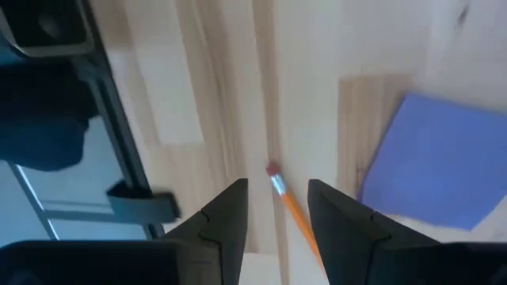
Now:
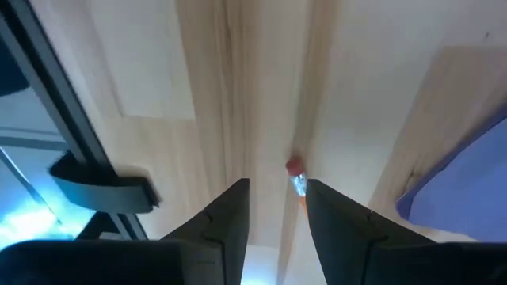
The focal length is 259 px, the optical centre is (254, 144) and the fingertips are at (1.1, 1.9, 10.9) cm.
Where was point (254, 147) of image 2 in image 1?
[243, 157]
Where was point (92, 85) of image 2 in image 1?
[141, 123]
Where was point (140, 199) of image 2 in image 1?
[167, 211]
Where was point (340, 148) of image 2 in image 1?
[300, 150]
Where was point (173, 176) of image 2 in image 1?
[190, 190]
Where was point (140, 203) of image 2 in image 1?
[166, 215]
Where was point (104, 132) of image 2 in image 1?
[146, 159]
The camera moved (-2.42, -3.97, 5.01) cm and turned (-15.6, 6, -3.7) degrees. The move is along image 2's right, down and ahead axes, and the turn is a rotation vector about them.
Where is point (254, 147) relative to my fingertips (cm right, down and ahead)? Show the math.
In image 1: (243, 157)
Lens distortion: small
With the camera's turn undone = (243, 157) rotated by (15.6, -6, 3.7) degrees = (216, 84)
Shift in y = 84 - 147 = -63 px
Pixels from centre = 84 - 144 = -60 px
Depth = (focal length * move down - pixels from centre * move ahead) / shift = (259 * (-3.97) - (-60) * 5.01) / (-63) = (-1028.23 - (-300.6)) / (-63) = -727.63 / (-63) = 11.5 cm
Right of the camera = (x - centre x) * depth / focal length = (254 - 254) * 11.5 / 259 = 0.0 cm
Down from the camera = (y - centre y) * depth / focal length = (147 - 144) * 11.5 / 259 = 0.1 cm
Offset = (right, down, depth) - fingertips = (0.0, 0.1, 11.5) - (1.1, 1.9, 10.9) = (-1.1, -1.8, 0.6) cm
Between the fingers? maybe
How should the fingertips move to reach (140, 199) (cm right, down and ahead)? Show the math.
In image 1: (167, 211)
Lens distortion: small
With the camera's turn undone = (167, 211) rotated by (15.6, -6, 3.7) degrees = (137, 134)
Shift in y = 134 - 199 = -65 px
Pixels from centre = 134 - 144 = -10 px
Depth = (focal length * move down - pixels from centre * move ahead) / shift = (259 * (-3.97) - (-10) * 5.01) / (-65) = (-1028.23 - (-50.1)) / (-65) = -978.13 / (-65) = 15.0 cm
Right of the camera = (x - centre x) * depth / focal length = (140 - 254) * 15.0 / 259 = -6.6 cm
Down from the camera = (y - centre y) * depth / focal length = (199 - 144) * 15.0 / 259 = 3.2 cm
Offset = (right, down, depth) - fingertips = (-6.6, 3.2, 15.0) - (1.1, 1.9, 10.9) = (-7.7, 1.3, 4.1) cm
Between the fingers? no
